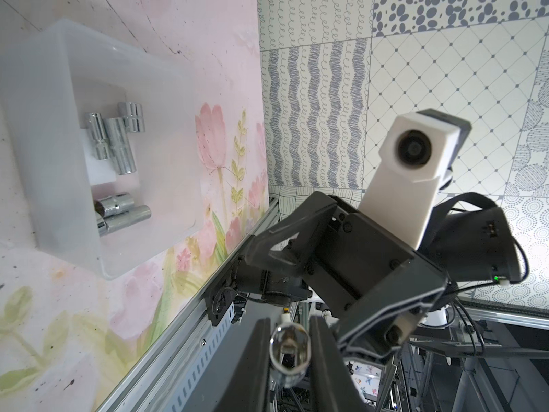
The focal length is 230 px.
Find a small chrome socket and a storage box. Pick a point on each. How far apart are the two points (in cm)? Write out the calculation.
Small chrome socket: at (289, 349), depth ≈ 7.5 cm
Storage box: at (17, 89), depth ≈ 14.6 cm
Offset in the image plane ≈ 20.6 cm
Depth offset = 14.6 − 7.5 = 7.1 cm
Total distance = √(offset in the image plane² + depth offset²) = √(20.6² + 7.1²) = 21.8 cm
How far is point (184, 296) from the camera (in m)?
0.336
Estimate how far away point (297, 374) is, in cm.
6.5
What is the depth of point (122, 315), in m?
0.241
